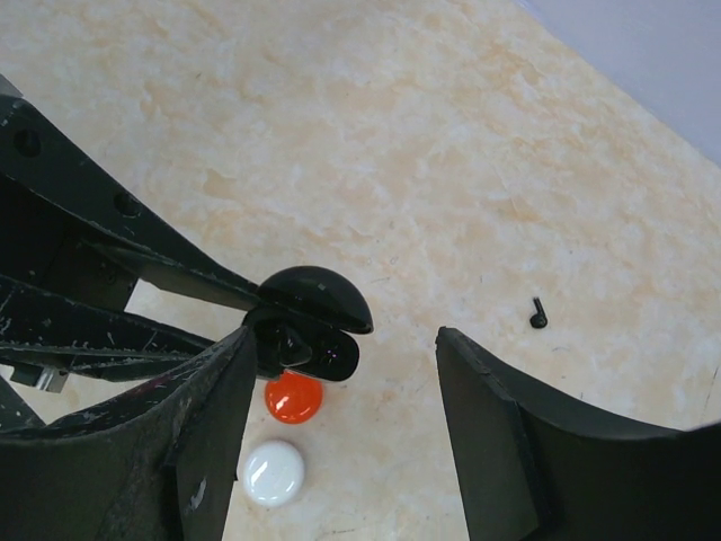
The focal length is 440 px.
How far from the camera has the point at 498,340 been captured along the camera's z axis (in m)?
0.43

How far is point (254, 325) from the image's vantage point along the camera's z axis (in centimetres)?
16.9

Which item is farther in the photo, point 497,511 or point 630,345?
point 630,345

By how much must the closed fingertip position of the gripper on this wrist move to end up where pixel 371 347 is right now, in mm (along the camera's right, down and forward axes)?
(14, 48, 260)

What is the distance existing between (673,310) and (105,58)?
26.12 inches

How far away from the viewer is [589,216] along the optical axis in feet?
1.61

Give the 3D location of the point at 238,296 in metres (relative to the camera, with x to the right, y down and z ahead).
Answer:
(-0.048, 0.009, 0.173)

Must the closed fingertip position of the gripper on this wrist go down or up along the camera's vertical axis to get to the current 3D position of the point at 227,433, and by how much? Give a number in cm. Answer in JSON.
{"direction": "down", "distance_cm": 2.1}

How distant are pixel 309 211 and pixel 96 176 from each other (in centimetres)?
30.7

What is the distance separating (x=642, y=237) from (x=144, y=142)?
0.55m

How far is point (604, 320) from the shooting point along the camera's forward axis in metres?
0.45

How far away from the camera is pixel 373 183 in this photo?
463 mm

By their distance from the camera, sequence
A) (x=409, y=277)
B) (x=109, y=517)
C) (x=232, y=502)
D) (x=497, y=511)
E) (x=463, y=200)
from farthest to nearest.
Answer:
(x=463, y=200) → (x=409, y=277) → (x=232, y=502) → (x=497, y=511) → (x=109, y=517)

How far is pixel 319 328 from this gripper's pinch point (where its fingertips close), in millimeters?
24

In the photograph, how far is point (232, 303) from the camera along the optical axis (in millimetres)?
186

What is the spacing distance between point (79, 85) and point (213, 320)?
288 millimetres

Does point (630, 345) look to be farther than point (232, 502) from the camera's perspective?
Yes

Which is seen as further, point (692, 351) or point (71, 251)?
point (692, 351)

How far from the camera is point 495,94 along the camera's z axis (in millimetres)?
526

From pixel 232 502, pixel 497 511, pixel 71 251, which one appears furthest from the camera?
pixel 232 502

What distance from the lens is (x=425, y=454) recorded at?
386 mm

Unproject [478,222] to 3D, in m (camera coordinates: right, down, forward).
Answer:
(0.125, -0.055, 0.467)

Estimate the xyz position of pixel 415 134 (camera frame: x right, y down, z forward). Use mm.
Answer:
(61, -155, 490)

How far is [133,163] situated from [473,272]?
0.35m

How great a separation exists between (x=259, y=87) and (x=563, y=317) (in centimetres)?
40.4

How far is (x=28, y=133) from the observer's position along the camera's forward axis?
0.12 metres

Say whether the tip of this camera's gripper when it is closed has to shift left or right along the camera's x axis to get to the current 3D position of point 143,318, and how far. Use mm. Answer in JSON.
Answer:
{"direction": "left", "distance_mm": 71}
